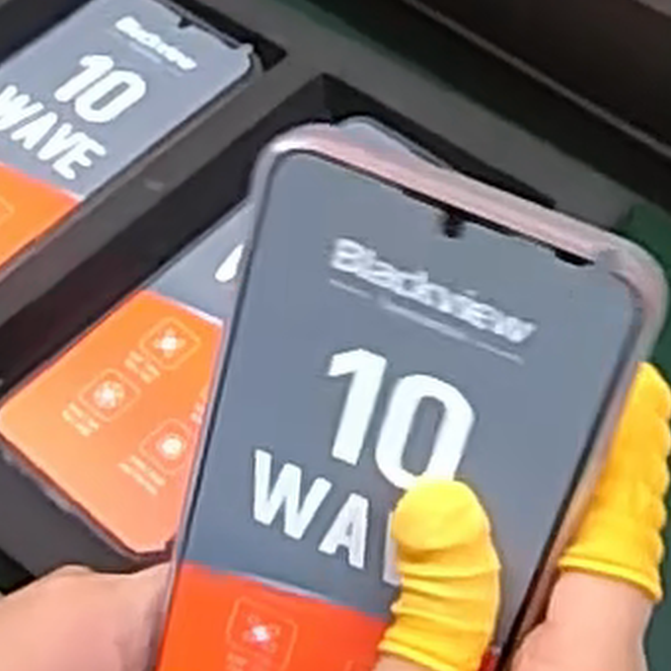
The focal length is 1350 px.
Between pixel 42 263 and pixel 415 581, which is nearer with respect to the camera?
pixel 415 581

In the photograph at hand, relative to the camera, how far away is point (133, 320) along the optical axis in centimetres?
43.0

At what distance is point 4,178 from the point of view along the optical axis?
466mm

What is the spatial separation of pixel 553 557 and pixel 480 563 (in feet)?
0.048

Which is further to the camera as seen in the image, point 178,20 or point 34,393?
point 178,20

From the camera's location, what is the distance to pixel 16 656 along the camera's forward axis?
303 millimetres

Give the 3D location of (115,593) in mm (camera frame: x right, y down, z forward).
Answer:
(-52, 60, 314)

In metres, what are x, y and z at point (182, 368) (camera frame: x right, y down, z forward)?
(-0.048, 0.010, 0.419)

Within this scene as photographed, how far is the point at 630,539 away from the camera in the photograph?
10.13 inches

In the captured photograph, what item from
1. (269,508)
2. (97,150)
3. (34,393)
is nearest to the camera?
(269,508)

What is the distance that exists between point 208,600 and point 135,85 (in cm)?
24.6

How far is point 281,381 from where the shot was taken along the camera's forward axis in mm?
273

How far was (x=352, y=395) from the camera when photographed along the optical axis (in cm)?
26.8

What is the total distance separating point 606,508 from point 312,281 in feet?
0.235

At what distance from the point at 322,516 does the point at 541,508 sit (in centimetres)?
4.8

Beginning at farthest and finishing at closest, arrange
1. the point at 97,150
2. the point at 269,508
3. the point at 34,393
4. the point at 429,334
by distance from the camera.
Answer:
the point at 97,150 > the point at 34,393 > the point at 269,508 > the point at 429,334

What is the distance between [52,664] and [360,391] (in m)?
0.099

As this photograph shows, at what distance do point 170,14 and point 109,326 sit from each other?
0.142m

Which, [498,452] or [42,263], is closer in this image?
[498,452]

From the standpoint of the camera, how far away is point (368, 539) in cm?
28.0

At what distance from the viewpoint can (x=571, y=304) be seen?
241 mm

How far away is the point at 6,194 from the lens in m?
0.462

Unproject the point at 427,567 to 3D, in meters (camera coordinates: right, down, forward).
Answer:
(0.018, 0.045, 0.260)
